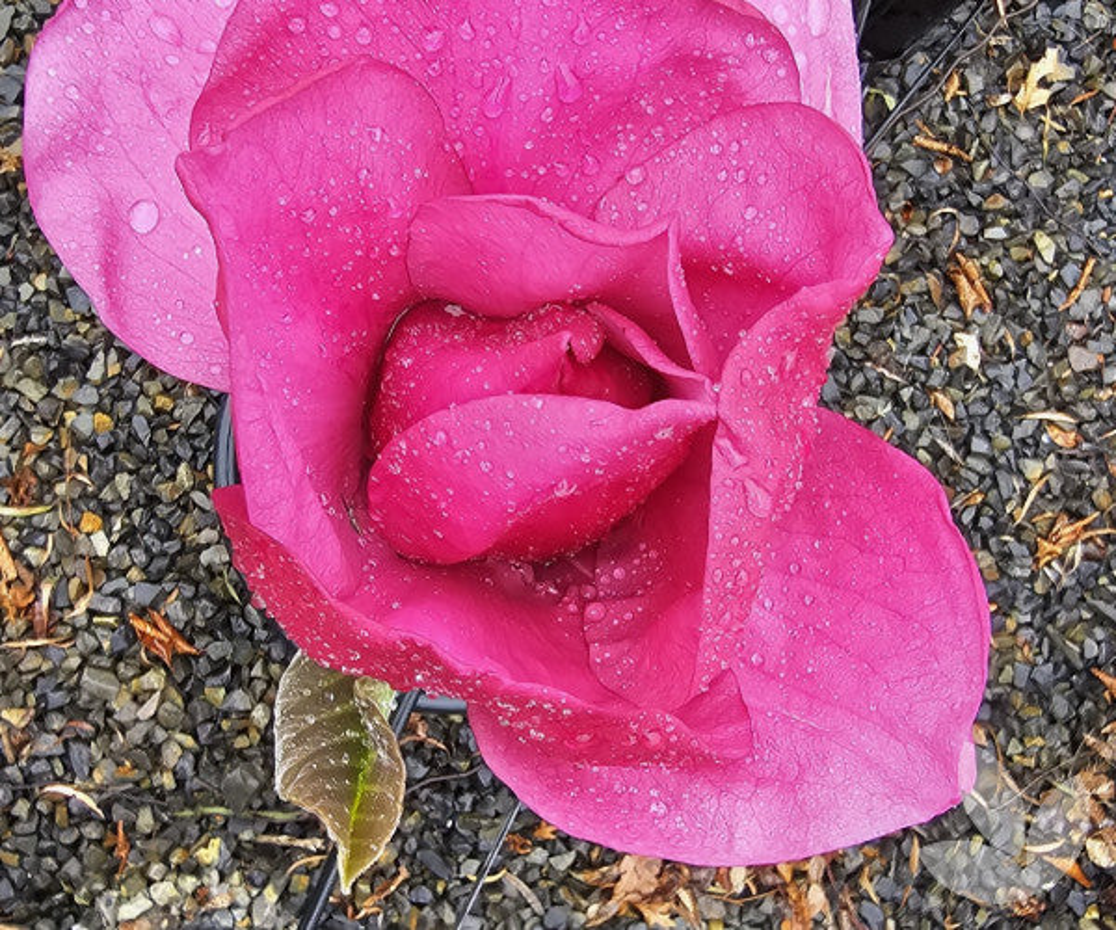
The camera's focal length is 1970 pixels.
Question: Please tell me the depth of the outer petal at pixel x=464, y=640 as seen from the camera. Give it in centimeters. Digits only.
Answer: 43.2

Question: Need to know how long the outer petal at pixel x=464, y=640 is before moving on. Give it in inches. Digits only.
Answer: 4.5

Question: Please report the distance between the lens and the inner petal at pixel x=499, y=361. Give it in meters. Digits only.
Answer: 0.437

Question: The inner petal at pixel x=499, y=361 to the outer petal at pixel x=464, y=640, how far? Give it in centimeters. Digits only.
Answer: 6.2

